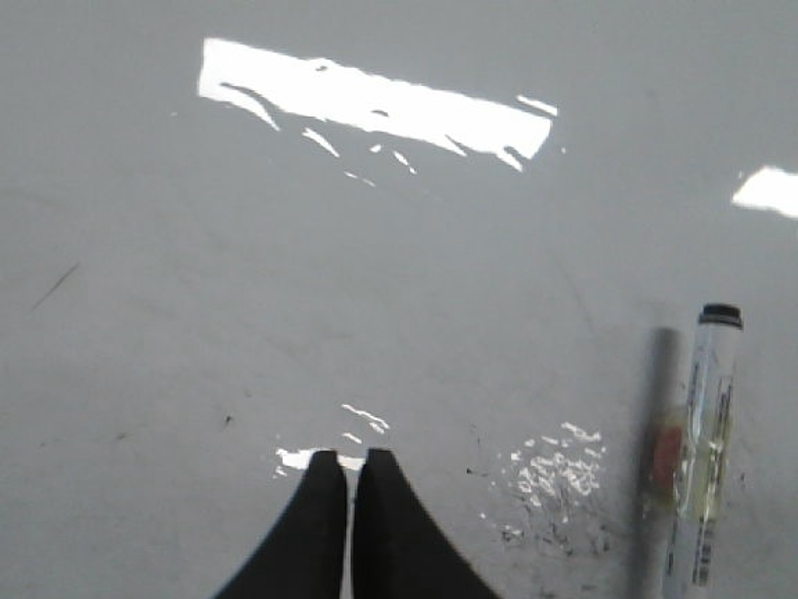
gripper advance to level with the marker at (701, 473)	131 mm.
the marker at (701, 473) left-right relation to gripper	Right.
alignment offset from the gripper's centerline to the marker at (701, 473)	138 mm right, 85 mm down.
